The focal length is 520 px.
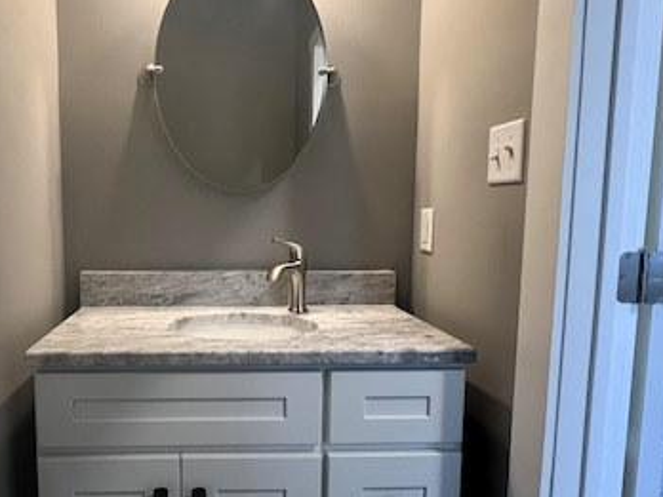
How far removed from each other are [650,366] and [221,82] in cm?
123

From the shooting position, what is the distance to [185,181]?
1543 millimetres

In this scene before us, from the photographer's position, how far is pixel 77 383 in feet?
3.28

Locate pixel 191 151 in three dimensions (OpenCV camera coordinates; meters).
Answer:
(-0.43, -0.29, 1.53)

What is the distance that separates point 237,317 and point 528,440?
2.56 ft

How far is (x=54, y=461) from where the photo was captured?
993 millimetres

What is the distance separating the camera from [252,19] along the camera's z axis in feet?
5.07

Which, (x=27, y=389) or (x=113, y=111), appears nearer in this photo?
(x=27, y=389)

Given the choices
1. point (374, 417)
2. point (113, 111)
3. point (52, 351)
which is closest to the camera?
point (52, 351)

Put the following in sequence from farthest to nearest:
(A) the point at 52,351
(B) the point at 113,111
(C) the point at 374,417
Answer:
(B) the point at 113,111 > (C) the point at 374,417 > (A) the point at 52,351

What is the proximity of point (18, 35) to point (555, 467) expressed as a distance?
1.43 meters

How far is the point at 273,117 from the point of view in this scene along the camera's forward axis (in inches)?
62.6

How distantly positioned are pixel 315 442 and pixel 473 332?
1.49ft

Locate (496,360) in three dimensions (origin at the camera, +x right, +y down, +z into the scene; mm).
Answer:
(335, 243, 1217)

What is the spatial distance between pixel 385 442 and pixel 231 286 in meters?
0.66

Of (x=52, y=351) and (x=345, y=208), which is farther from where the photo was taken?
(x=345, y=208)

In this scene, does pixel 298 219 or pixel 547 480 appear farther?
pixel 298 219

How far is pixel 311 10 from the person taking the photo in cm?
158

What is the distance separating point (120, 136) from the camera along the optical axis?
4.87 ft

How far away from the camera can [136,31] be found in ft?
4.81

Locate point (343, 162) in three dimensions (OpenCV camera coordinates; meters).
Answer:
(0.02, -0.26, 1.66)

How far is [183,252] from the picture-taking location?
5.11 ft

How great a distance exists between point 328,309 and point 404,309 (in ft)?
0.85
